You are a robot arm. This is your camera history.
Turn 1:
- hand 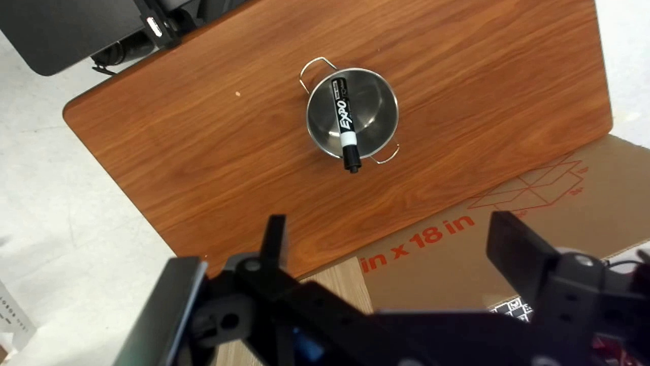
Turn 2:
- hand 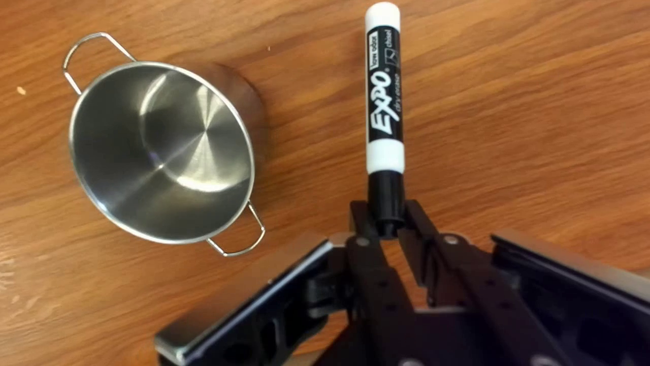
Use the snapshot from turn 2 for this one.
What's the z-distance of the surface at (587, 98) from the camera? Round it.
0.25m
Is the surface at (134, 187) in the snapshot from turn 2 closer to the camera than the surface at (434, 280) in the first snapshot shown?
yep
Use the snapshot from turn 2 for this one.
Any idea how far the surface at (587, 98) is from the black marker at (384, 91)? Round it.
0.16m
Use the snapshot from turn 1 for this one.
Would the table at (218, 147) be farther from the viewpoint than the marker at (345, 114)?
yep
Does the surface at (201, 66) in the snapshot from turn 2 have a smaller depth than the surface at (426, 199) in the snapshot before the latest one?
yep
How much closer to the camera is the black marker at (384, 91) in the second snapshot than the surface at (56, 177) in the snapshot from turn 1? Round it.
1.08m
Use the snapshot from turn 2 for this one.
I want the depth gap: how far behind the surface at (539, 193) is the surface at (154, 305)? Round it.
0.05m
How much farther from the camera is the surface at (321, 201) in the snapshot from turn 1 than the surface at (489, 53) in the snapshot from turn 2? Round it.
0.27m
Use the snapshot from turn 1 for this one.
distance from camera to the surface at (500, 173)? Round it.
0.51m
